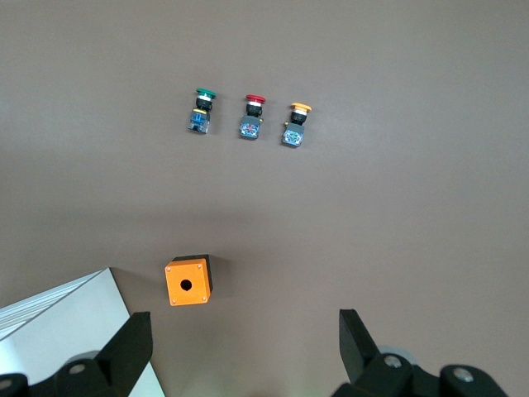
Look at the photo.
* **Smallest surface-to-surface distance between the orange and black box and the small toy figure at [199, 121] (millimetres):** 241
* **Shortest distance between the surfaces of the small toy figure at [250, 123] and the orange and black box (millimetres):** 244
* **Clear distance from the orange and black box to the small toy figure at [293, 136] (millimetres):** 265
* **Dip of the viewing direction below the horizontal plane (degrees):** 83
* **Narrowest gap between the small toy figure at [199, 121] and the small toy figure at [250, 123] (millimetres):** 58
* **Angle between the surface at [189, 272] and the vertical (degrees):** 89
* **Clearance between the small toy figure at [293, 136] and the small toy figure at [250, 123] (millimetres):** 44
